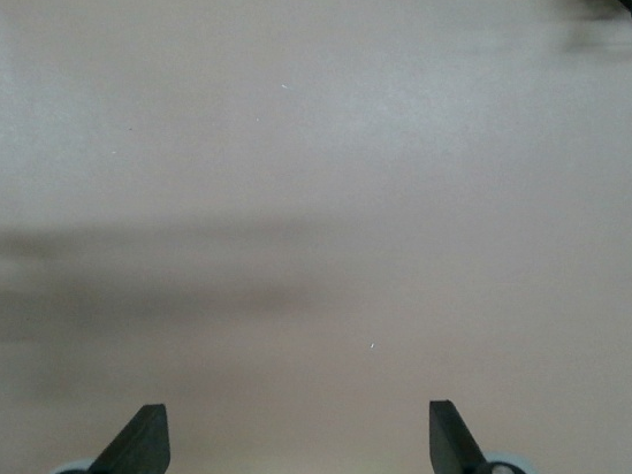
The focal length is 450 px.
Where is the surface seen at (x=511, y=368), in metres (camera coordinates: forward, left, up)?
(0.636, -0.286, -0.193)

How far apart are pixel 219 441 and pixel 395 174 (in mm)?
482

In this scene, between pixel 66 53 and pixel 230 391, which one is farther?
pixel 230 391

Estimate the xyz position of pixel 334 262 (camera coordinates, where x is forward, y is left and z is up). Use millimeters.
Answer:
(619, -26, -36)

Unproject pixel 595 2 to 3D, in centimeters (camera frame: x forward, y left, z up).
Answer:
(53.9, -34.4, 28.8)

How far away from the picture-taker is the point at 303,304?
633 mm

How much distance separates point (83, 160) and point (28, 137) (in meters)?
0.079

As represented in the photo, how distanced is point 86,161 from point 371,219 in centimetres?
39.2

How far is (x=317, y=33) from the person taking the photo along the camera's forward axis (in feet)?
1.851

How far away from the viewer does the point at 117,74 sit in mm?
586

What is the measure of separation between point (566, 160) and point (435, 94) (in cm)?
19.5

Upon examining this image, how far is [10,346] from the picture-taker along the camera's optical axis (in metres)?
0.669

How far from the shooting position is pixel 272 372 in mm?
655

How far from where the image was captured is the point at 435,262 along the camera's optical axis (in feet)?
2.007

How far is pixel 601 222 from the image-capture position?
0.589 metres

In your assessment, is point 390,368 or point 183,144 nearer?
point 183,144

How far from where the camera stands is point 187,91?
586 mm

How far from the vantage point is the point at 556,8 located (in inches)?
21.37

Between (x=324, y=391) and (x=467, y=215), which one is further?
(x=324, y=391)

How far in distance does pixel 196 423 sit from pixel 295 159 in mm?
428

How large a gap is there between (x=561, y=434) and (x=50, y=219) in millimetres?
810
